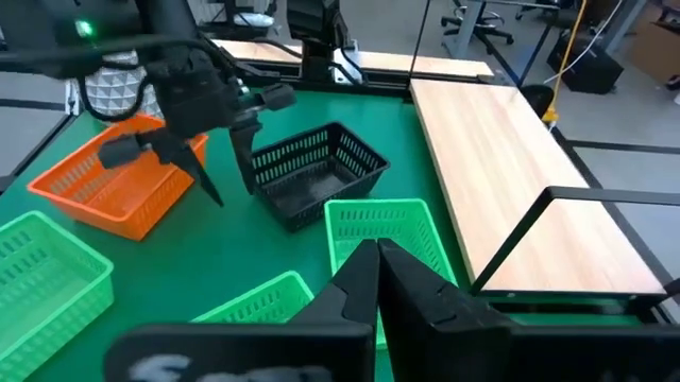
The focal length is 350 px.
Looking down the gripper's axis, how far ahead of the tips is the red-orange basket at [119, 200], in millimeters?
281 millimeters
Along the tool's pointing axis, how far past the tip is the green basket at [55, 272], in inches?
7.5 inches
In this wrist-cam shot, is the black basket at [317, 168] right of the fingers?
no
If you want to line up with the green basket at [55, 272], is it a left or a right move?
left
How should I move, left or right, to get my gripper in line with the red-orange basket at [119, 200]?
left
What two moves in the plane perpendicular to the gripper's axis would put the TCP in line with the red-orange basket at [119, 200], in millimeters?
left 274 millimeters / down 93 millimeters
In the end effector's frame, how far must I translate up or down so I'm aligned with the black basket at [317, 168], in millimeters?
down 79 millimeters
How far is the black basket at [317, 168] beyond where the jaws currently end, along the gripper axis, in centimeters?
36.5 centimeters
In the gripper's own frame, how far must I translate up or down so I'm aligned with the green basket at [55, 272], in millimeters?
down 134 millimeters
